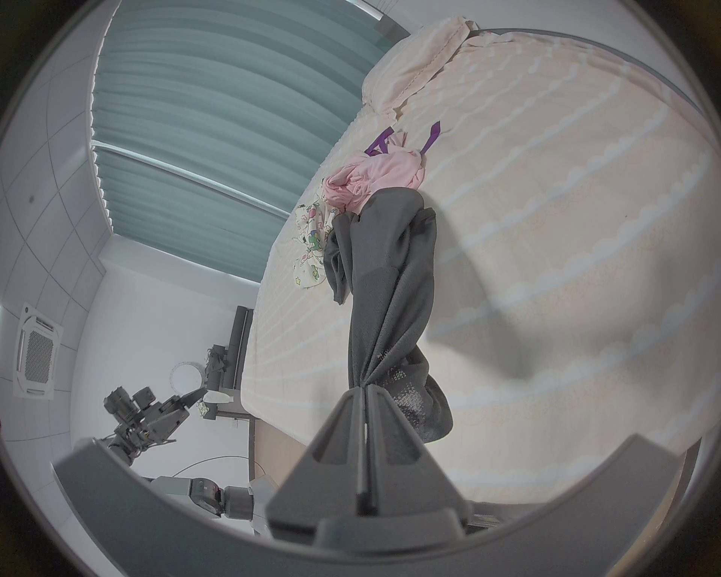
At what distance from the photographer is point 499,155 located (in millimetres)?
185

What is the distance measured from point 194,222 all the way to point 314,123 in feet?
5.920

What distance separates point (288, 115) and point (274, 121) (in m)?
0.114

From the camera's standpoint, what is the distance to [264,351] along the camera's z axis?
872 millimetres

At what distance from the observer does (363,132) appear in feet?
2.003

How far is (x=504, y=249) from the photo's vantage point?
16.6 centimetres

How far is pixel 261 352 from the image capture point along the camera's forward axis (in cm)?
92.0

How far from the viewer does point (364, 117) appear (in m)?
0.673

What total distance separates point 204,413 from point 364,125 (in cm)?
313.3

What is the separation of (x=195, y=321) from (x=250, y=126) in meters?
2.674

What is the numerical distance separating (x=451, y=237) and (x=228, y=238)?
103.43 inches

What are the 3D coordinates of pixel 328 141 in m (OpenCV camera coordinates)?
(-0.244, -1.161, 1.297)

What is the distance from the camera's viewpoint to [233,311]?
9.026 ft

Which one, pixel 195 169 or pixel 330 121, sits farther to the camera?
pixel 195 169

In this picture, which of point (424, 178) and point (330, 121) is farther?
point (330, 121)

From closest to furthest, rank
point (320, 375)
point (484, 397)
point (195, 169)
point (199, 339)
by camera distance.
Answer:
point (484, 397) → point (320, 375) → point (195, 169) → point (199, 339)

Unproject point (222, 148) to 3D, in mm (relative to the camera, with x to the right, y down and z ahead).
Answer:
(-1149, -1178, 1195)

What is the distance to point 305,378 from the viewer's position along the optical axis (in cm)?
43.7

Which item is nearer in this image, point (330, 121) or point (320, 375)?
point (320, 375)

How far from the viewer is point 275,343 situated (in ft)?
2.429

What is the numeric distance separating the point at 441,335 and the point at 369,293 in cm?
10.8

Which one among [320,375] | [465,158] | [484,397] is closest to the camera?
[484,397]

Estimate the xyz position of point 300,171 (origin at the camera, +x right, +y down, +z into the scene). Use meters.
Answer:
(-0.519, -1.023, 1.511)
